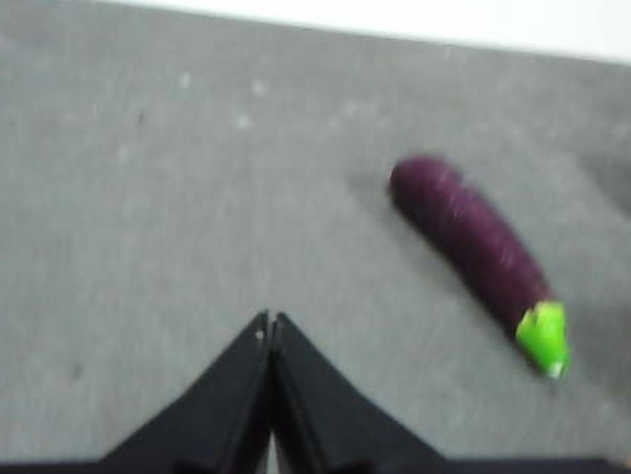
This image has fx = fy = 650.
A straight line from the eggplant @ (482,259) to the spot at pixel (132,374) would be 196 millimetres long.
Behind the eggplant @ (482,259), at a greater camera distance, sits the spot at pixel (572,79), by 364 millimetres.
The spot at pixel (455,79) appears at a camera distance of 666 millimetres.
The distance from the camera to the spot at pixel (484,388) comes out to 315 millimetres.
